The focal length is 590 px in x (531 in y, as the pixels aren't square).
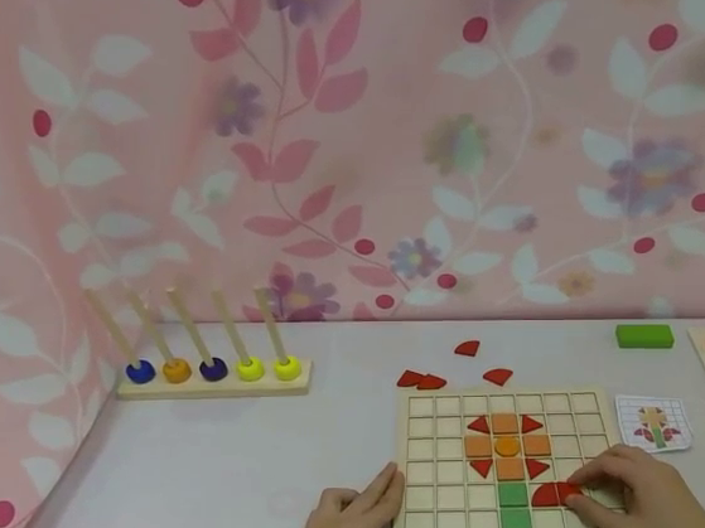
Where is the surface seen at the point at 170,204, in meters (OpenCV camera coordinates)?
(-0.191, -0.068, 0.672)

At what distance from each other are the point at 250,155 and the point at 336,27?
0.556 ft

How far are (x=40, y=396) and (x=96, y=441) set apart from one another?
0.415 ft

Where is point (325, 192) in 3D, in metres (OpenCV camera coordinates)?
(-0.026, -0.081, 0.639)

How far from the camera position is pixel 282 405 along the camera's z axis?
2.143 feet

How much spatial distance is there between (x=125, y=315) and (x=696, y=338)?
650 mm

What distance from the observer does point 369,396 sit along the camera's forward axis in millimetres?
640

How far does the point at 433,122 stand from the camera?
0.593 metres

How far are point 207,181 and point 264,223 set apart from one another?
85mm

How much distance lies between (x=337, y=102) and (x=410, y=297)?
284 mm

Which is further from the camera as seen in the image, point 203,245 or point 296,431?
point 203,245

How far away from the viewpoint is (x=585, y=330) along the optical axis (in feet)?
2.218

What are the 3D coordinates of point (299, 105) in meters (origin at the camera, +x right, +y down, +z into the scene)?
(-0.047, -0.162, 0.585)

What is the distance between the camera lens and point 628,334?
65.5 centimetres

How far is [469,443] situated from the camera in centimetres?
56.7

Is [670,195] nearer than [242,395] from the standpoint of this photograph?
Yes

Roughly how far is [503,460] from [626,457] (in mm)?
116

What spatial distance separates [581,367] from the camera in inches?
24.73

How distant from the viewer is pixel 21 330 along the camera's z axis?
1.727 feet

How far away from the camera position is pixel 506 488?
51.9 centimetres
